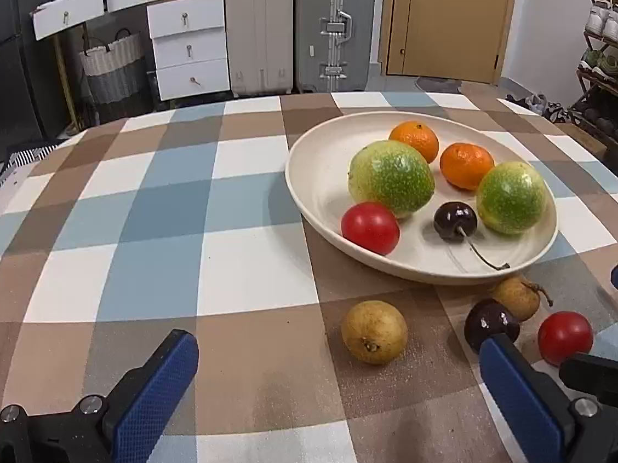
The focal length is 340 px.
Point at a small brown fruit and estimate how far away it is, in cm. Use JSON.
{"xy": [372, 328], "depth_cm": 13.5}
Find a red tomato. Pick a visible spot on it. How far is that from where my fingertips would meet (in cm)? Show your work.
Where the fingertips would meet: pixel (337, 323), depth ~ 13.1 cm
Red tomato: pixel (369, 225), depth ~ 17.4 cm
Ahead = object depth - fingertip depth = 17.4 - 13.1 = 4.3 cm
Right of the fingertips ~ 1.7 cm
Down from the fingertips ~ -4.0 cm
Straight-line distance = sqrt(ahead**2 + right**2 + down**2) = sqrt(4.3**2 + 1.7**2 + (-4.0)**2) = 6.1 cm
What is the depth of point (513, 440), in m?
0.117
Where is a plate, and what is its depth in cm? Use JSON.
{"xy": [318, 165], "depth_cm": 25.1}
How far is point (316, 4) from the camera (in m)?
1.184
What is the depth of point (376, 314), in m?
0.138
